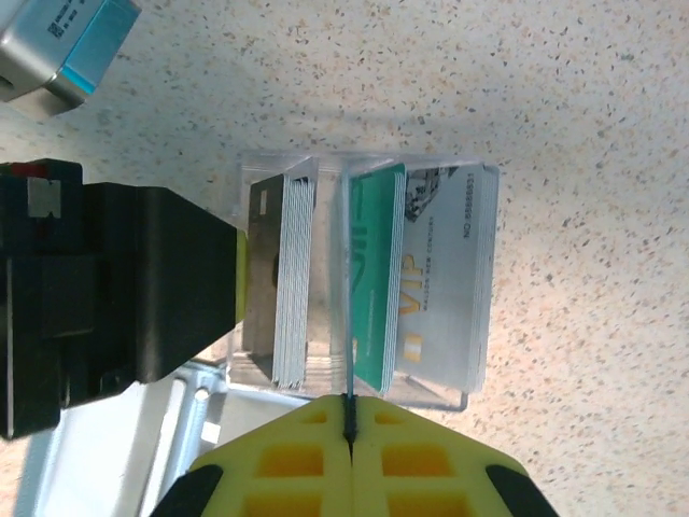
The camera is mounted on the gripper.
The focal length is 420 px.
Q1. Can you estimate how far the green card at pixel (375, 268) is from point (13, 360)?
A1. 116 millimetres

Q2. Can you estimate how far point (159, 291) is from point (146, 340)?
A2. 15 millimetres

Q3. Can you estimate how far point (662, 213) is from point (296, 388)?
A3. 223 millimetres

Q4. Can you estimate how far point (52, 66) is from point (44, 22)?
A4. 11 millimetres

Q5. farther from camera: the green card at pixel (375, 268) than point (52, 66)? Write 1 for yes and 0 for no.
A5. 1

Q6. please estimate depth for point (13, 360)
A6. 90 millimetres

